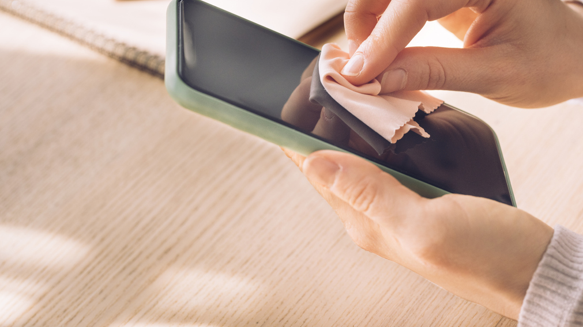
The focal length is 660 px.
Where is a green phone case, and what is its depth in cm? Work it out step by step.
Pixel: (256, 120)
Opposite edges: (166, 68), (514, 204)
Apparent span = √((514 − 166)² + (204 − 68)²) = 374 px
True span ≈ 13.2 cm
Distance from the camera = focal length × true span ÷ apparent span = 660 × 13.2 ÷ 374 = 23.3 cm
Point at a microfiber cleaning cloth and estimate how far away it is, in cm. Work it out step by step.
Pixel: (371, 98)
Opposite edges: (317, 67), (428, 136)
Apparent span = √((428 − 317)² + (136 − 67)²) = 131 px
True span ≈ 5.1 cm
Distance from the camera = focal length × true span ÷ apparent span = 660 × 5.1 ÷ 131 = 25.7 cm
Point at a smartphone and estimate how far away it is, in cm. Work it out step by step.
Pixel: (306, 125)
Opposite edges: (168, 42), (511, 189)
Apparent span = √((511 − 168)² + (189 − 42)²) = 373 px
True span ≈ 14.6 cm
Distance from the camera = focal length × true span ÷ apparent span = 660 × 14.6 ÷ 373 = 25.8 cm
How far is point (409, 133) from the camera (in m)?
0.26
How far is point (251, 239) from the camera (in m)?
0.27
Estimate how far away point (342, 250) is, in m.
0.27
